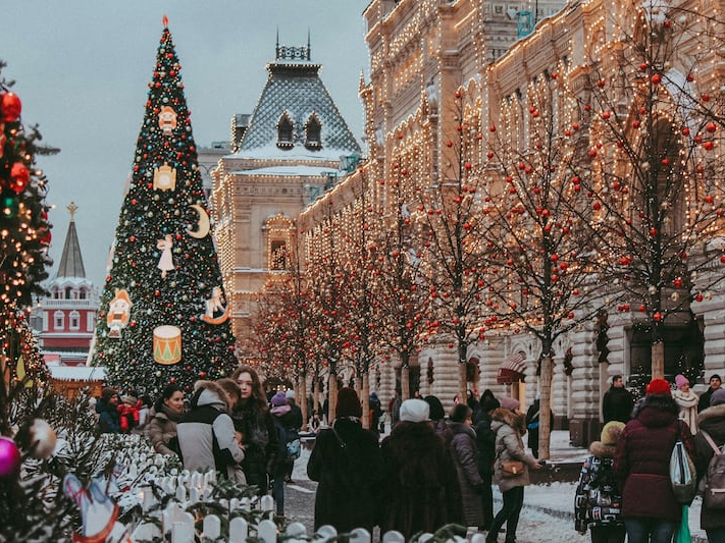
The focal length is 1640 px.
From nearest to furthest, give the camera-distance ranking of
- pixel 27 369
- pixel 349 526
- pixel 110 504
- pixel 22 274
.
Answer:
pixel 110 504 → pixel 349 526 → pixel 22 274 → pixel 27 369

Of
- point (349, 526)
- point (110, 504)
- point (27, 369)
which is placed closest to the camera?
point (110, 504)

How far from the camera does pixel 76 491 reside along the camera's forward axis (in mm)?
6148

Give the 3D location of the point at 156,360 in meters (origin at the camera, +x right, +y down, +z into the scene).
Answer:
(-4.95, 2.13, 39.45)

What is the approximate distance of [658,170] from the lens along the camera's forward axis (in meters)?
22.1

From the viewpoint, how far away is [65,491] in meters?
6.14

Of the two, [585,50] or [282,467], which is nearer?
[282,467]

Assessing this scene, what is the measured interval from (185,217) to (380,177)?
88.2 feet

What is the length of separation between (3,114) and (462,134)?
78.2 ft

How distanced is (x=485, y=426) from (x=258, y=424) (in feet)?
13.6

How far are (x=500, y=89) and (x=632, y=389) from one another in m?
19.5

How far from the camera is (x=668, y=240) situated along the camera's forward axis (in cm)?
2258

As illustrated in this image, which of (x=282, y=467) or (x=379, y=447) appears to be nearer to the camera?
(x=379, y=447)

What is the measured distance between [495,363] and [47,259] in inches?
1329

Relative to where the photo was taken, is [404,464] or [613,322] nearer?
[404,464]

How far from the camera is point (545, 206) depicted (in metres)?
27.4

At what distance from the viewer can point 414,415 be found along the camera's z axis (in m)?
11.5

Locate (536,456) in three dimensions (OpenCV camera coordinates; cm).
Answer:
(340, 362, 3205)

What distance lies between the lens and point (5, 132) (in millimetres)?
13441

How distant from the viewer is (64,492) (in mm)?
6160

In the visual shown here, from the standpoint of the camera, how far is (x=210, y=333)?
132 feet

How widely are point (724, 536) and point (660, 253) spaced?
1044 centimetres

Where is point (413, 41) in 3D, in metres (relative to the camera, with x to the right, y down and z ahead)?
(1.95, -8.80, 62.73)
